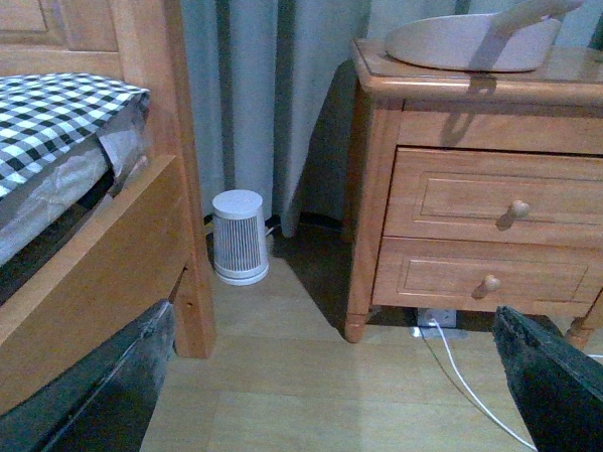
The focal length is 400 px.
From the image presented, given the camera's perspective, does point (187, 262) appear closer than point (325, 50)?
Yes

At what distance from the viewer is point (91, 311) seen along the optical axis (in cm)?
32.7

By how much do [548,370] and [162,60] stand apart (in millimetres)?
472

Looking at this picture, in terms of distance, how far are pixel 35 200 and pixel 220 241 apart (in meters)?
0.599

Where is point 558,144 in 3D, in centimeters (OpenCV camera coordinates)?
(33.8, -10.7, 52.9)

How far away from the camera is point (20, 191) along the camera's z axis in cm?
29.0

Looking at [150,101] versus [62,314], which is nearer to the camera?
[62,314]

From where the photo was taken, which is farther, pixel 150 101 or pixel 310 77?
pixel 310 77

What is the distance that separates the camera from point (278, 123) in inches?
35.37

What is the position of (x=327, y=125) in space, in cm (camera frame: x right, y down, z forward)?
(5.9, -22.6, 90.9)

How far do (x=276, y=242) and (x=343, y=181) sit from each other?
0.248 metres

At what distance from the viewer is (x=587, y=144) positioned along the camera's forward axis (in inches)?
20.71

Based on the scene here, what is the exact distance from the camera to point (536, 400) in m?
0.084

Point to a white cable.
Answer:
(463, 383)

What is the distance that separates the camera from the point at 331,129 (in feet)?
2.989

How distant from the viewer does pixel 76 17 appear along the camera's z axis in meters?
0.429

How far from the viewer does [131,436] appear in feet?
0.266

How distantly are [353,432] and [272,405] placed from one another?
14.0 centimetres
